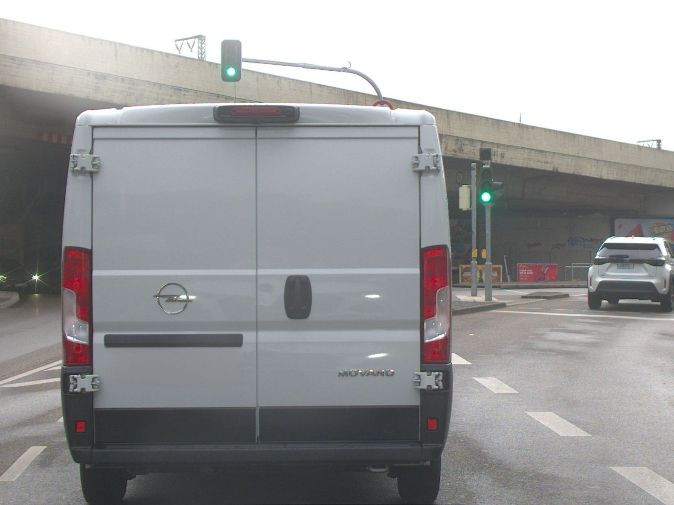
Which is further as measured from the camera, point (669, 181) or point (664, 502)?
point (669, 181)

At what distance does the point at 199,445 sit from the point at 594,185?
202 feet

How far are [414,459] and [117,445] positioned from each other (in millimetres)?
1481

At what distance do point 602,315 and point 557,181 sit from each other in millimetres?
37147

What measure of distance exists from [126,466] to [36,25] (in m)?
32.7

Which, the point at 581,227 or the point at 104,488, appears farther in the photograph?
the point at 581,227

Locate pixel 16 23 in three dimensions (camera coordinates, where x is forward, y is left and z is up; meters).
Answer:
(37.87, 8.41, 5.97)

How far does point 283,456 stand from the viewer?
7.29 meters

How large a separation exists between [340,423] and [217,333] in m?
0.76

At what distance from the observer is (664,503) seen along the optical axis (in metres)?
8.40

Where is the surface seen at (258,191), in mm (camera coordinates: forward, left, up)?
(7298, 398, 309)

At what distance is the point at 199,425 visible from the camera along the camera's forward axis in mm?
7237

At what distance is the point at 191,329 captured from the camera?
23.8 ft

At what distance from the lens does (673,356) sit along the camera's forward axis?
18.7 m

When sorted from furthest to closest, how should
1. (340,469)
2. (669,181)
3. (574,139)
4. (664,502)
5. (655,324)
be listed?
(669,181)
(574,139)
(655,324)
(664,502)
(340,469)

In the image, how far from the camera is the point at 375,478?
7327 mm

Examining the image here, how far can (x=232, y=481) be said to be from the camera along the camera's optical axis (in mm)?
7262

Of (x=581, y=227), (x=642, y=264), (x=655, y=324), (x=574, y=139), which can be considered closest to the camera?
(x=655, y=324)

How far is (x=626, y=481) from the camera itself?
9328 mm

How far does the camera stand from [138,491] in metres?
7.20

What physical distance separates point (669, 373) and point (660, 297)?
45.7 ft

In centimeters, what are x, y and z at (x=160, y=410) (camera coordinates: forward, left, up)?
(726, 89, -79)

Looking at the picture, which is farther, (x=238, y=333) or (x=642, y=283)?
(x=642, y=283)
